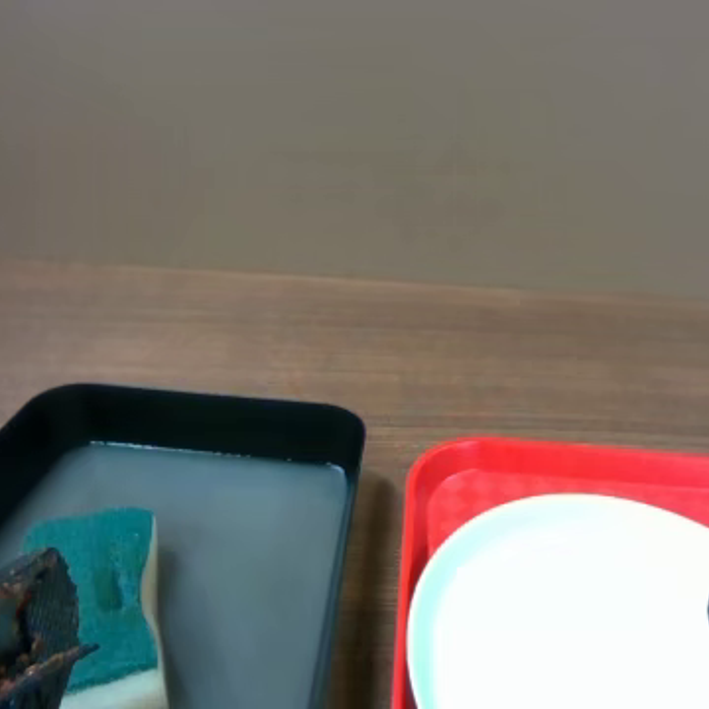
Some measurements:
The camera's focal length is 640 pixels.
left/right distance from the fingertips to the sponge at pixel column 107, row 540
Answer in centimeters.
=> Probably 12.4 centimeters left.
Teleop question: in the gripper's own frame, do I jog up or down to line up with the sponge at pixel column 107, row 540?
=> Shift down.
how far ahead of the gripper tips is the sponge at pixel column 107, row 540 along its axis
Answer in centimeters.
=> Around 14.0 centimeters to go.
